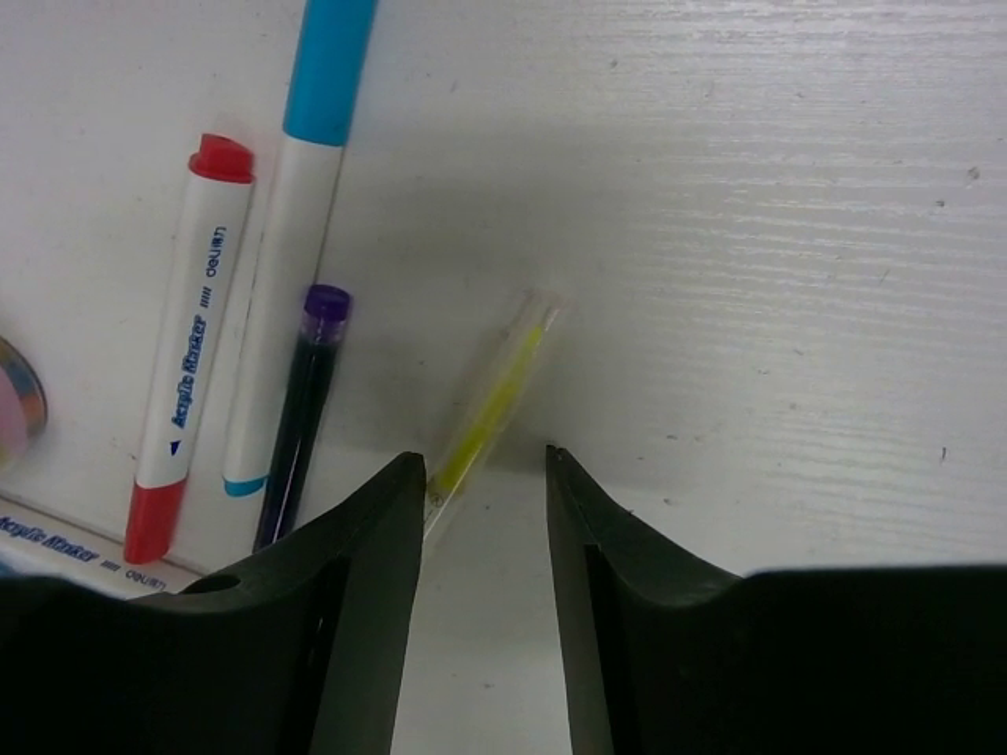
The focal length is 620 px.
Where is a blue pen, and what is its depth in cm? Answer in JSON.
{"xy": [337, 24], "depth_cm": 11.5}
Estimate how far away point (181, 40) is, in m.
0.12
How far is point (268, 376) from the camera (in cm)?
14.9
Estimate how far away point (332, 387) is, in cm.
15.2
